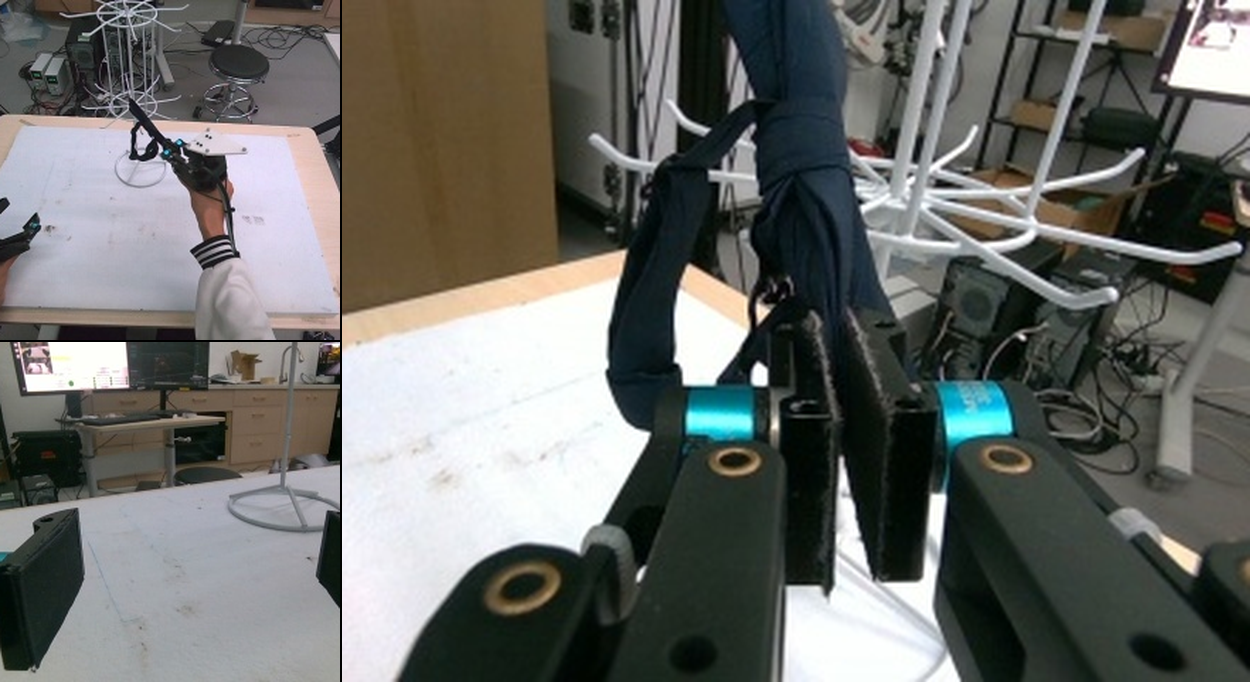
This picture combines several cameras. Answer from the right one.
- I want to know how far pixel column 961, row 111 is from the camera.
- The picture puts pixel column 961, row 111 at a depth of 3.250 m.
- I want to know how far the folded navy umbrella at column 800, row 171 is from the camera.
- The picture puts the folded navy umbrella at column 800, row 171 at a depth of 0.115 m.
- I want to know how far pixel column 1203, row 424 is from the camera.
- The picture puts pixel column 1203, row 424 at a depth of 1.777 m.
- I want to know how far pixel column 1052, row 487 is from the camera.
- The picture puts pixel column 1052, row 487 at a depth of 0.067 m.
- I want to know how far pixel column 615, row 67 is from the camera.
- The picture puts pixel column 615, row 67 at a depth of 2.018 m.
- I want to know how far pixel column 440, row 521 is from the camera.
- The picture puts pixel column 440, row 521 at a depth of 0.323 m.
